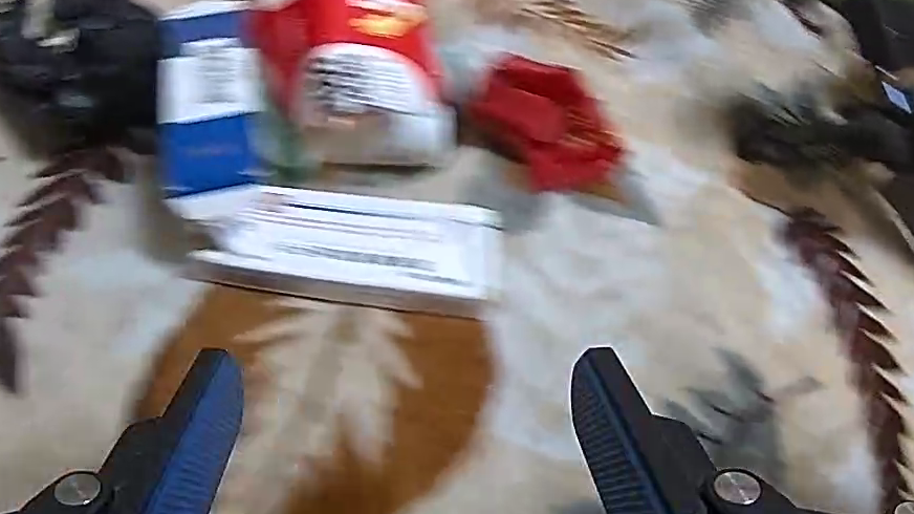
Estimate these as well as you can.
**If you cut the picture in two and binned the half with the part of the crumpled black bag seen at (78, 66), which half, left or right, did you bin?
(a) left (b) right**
(a)

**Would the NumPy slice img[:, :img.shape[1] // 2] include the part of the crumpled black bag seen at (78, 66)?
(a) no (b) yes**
(b)

